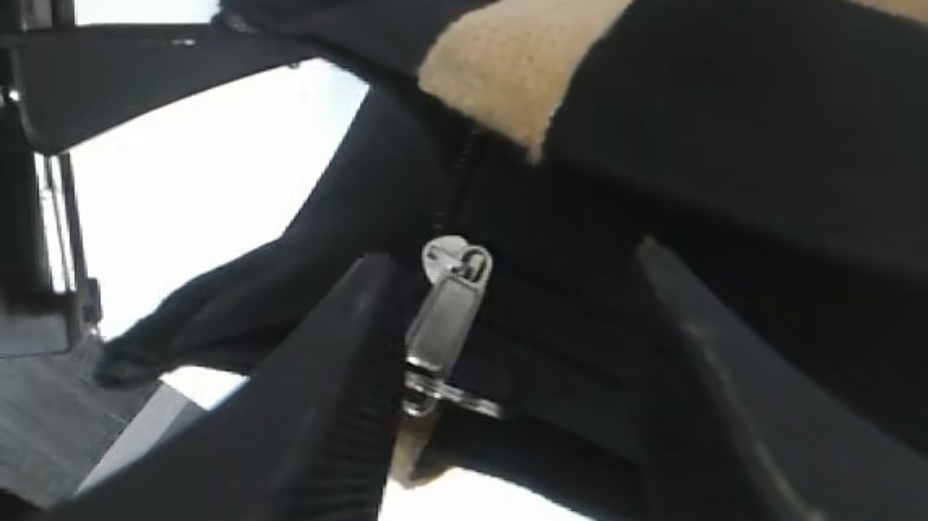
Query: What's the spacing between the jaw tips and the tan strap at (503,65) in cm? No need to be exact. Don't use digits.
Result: Four centimetres.
